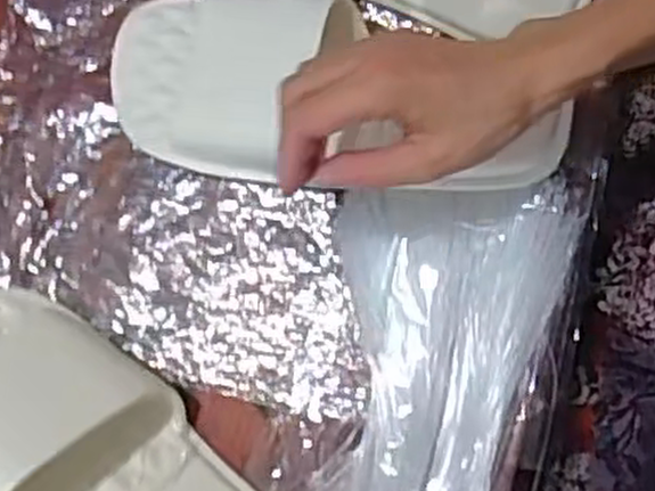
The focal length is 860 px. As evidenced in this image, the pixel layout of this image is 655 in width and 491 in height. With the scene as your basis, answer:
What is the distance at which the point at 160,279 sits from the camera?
0.519 m

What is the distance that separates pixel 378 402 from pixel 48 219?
0.219 metres

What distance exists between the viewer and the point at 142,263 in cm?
52.0

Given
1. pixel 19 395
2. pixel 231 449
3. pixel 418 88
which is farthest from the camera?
pixel 231 449

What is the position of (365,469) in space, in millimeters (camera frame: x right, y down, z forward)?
(22, 118, 472)

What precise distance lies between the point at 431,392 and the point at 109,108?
25.8 centimetres

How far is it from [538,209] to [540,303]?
54mm

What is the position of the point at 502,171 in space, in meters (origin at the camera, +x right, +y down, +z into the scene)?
(0.097, -0.041, 0.464)

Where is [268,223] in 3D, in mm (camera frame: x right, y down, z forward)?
(-33, -14, 513)

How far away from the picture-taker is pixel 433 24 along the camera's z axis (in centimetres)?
52.5

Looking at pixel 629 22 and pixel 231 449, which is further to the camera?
pixel 231 449

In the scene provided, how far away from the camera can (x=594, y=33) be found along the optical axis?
0.392m

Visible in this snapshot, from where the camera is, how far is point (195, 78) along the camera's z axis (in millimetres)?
530

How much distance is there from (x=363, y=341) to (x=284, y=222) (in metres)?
0.083

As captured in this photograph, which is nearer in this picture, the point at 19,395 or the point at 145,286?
the point at 19,395

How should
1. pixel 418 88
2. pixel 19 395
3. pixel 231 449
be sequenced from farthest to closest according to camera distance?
pixel 231 449
pixel 19 395
pixel 418 88

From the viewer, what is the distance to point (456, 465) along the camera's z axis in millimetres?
463

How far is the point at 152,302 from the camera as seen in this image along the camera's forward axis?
0.516 m

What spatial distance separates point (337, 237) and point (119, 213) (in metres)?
0.129

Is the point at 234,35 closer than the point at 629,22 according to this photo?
No

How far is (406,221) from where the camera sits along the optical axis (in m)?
0.483

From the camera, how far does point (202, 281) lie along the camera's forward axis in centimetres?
51.6

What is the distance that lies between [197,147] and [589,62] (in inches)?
9.48
